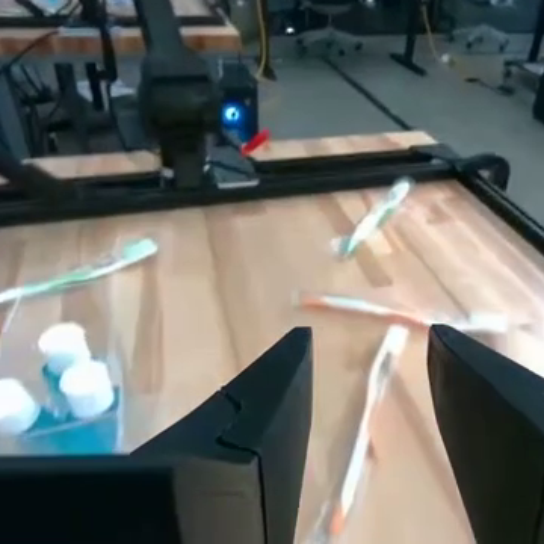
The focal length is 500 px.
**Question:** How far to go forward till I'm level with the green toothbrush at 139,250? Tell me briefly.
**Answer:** About 0.379 metres along the axis.

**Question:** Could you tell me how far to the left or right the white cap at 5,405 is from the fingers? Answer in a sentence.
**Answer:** That's 0.172 metres left.

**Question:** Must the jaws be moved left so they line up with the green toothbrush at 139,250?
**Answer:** Yes

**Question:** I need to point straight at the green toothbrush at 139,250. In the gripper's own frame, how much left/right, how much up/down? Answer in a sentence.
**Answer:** You'd move 0.207 metres left and 0.101 metres down.

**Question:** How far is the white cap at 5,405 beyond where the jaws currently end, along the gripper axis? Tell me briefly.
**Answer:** 0.106 metres in the pointing direction.

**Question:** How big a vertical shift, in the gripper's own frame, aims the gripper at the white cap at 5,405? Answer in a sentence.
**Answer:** You need 0.092 metres down.

